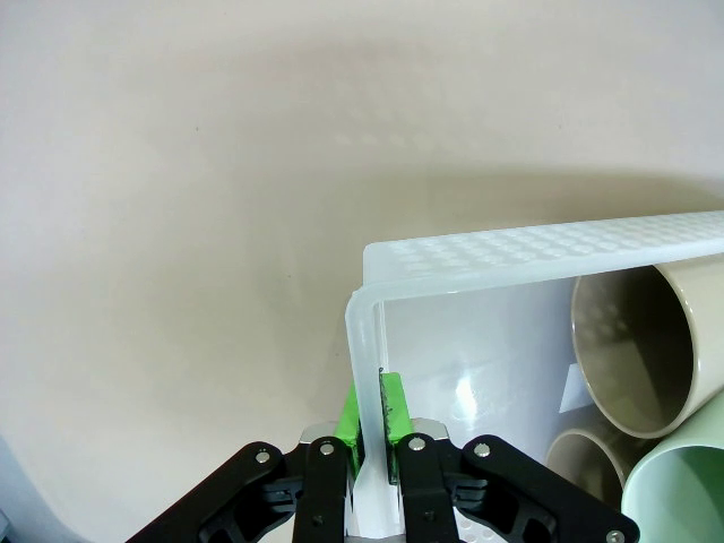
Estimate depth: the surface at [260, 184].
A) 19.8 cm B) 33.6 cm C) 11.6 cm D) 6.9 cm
A
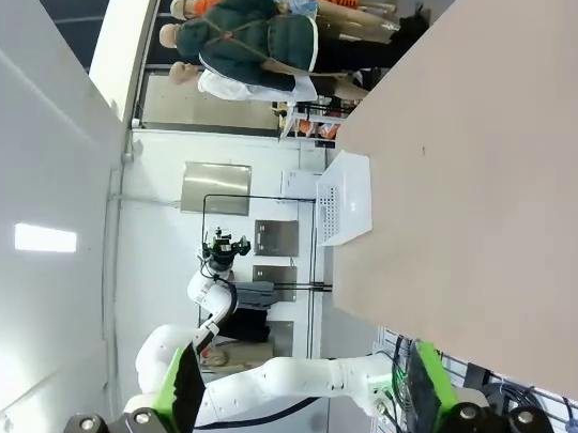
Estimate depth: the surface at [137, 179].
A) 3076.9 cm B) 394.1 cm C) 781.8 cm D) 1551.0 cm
B
